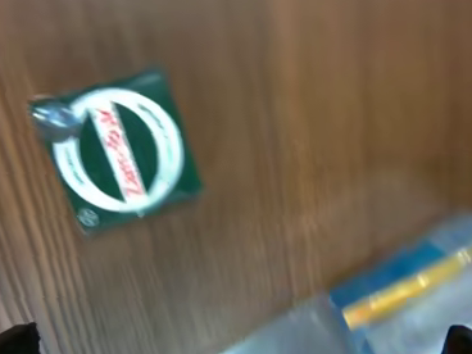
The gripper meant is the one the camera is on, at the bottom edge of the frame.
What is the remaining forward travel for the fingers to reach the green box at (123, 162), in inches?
4.3 in

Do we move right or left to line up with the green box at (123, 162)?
Left

